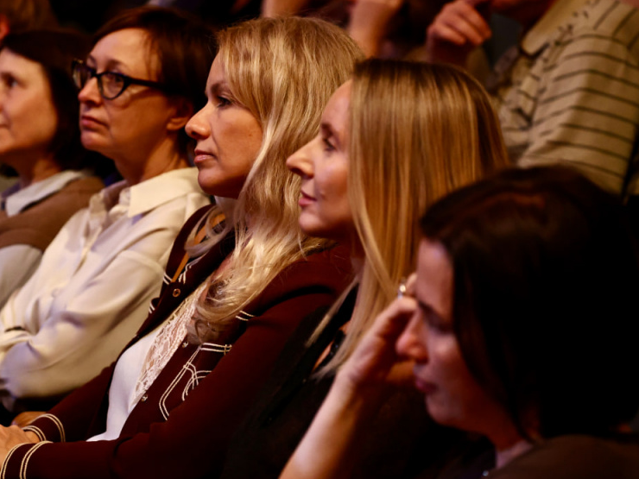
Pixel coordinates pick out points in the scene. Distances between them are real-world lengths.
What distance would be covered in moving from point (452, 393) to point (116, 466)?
4.43 feet

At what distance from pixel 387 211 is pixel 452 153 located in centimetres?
12

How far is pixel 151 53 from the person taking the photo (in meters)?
4.77

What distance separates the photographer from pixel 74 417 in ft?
14.0

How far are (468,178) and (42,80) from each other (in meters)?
3.02

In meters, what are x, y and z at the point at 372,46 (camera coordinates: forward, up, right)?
(6.25, 0.60, 0.16)

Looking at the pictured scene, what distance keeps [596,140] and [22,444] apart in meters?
1.70

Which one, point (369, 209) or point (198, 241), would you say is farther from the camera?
point (198, 241)

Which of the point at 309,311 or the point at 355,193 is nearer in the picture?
the point at 355,193

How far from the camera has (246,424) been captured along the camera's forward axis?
3.08m

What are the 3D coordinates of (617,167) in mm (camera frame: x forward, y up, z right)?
(4792, 171, 703)

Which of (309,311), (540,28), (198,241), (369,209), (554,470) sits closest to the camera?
(554,470)

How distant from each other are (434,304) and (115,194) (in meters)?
2.94

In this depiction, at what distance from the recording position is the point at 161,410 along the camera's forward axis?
11.8 ft

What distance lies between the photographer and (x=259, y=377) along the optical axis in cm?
333

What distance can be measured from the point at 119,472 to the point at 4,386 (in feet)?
4.21

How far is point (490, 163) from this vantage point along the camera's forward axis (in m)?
2.83

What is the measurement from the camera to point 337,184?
2.95 metres

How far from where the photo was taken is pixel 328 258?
3.53m

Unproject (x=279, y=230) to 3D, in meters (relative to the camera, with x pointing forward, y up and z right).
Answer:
(3.64, 0.02, -0.07)

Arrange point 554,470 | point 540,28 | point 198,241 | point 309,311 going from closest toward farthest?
point 554,470, point 309,311, point 198,241, point 540,28

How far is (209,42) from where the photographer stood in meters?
4.81

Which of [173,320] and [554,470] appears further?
[173,320]
